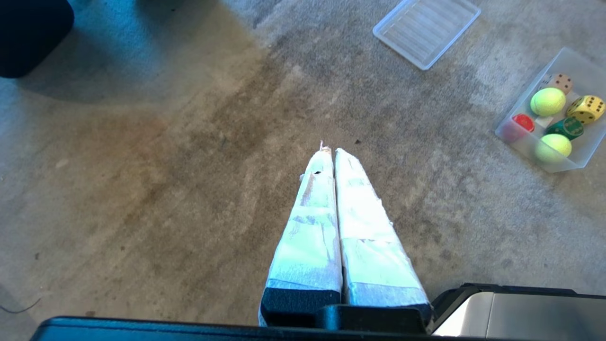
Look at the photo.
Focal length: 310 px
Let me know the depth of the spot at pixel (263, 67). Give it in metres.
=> Its depth is about 0.784 metres.
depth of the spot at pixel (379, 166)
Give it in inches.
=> Close to 27.9 inches.
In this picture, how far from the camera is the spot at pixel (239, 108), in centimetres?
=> Depth: 74.7 centimetres.
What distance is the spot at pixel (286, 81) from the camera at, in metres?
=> 0.772 metres or so.
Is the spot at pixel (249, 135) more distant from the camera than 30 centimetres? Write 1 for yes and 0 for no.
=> 1
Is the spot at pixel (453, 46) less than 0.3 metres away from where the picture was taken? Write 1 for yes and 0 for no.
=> 0
